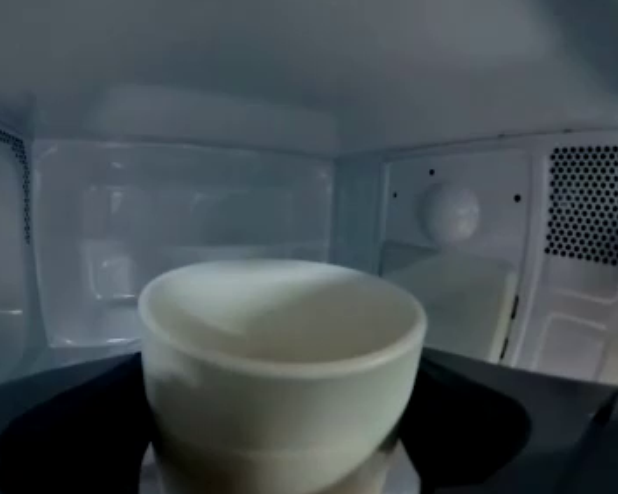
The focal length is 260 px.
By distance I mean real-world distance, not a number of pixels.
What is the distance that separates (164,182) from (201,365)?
19.8 centimetres

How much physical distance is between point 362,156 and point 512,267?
16.0cm

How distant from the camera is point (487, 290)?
0.15 m

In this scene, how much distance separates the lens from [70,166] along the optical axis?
159 millimetres

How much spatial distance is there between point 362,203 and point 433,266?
0.299ft

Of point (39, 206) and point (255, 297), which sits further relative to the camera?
point (39, 206)

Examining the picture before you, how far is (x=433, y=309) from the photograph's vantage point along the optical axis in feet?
0.62

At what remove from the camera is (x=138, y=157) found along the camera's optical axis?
0.19 meters

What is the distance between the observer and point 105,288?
19.2cm

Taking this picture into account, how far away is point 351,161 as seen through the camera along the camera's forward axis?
256 mm

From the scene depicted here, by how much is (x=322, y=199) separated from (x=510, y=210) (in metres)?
0.18

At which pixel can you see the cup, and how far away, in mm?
(278, 330), 105 mm

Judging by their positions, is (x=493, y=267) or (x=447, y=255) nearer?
(x=493, y=267)

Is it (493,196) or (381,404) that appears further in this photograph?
(493,196)

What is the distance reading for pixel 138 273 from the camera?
0.678ft

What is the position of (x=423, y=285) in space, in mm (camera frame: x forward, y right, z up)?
(196, 87, -30)

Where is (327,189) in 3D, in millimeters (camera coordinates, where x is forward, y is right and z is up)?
(284, 21, 63)

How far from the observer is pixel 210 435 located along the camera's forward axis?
0.06 m
